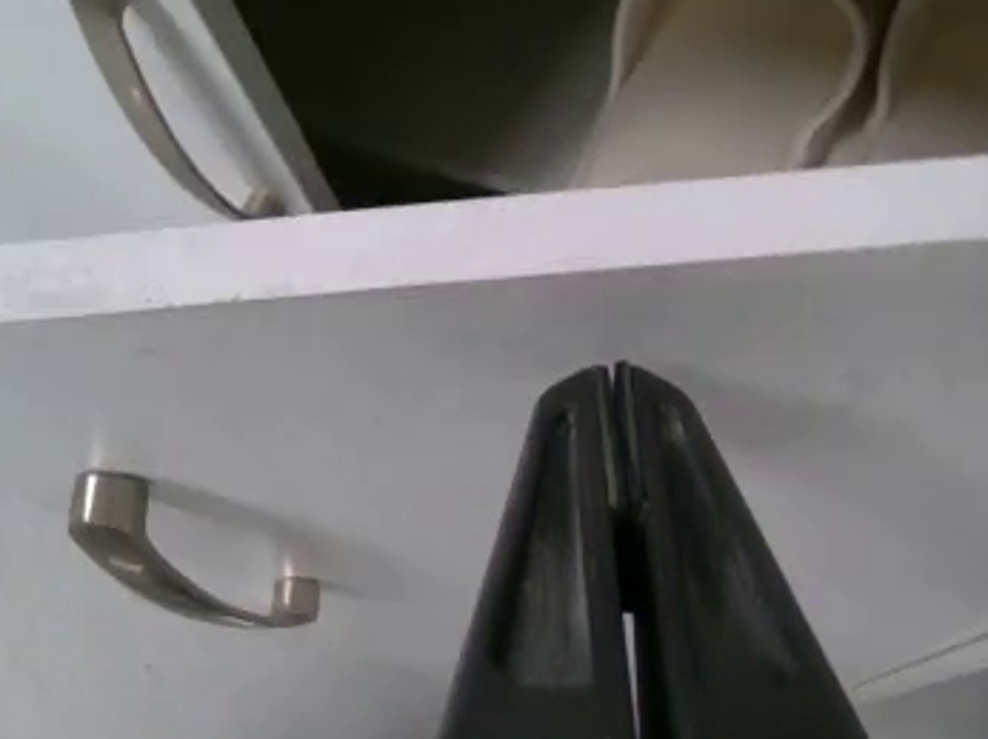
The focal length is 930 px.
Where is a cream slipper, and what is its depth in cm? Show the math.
Position in the image: (701, 126)
Edge pixels: (614, 57), (841, 116)
Span in the image = √((841 - 614)² + (116 - 57)²) = 235 px
Real span ≈ 9.3 cm
Distance = focal length × real span / span in the image = 930 × 9.3 / 235 = 36.8 cm
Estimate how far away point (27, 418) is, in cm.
19.9
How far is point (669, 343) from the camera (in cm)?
16.2
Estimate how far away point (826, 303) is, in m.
0.15
